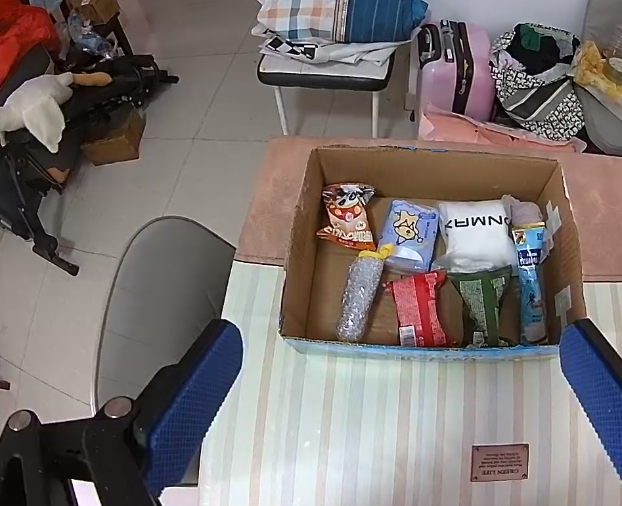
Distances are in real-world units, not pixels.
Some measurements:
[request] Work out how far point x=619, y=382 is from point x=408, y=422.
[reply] 422 mm.
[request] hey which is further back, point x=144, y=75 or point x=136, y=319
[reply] Point x=144, y=75.
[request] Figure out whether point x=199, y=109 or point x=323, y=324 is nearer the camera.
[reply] Point x=323, y=324.
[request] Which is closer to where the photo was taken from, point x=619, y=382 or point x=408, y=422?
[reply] Point x=619, y=382.
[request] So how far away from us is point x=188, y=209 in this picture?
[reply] 1503 mm.
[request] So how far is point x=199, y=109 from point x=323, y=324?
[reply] 1521 mm.
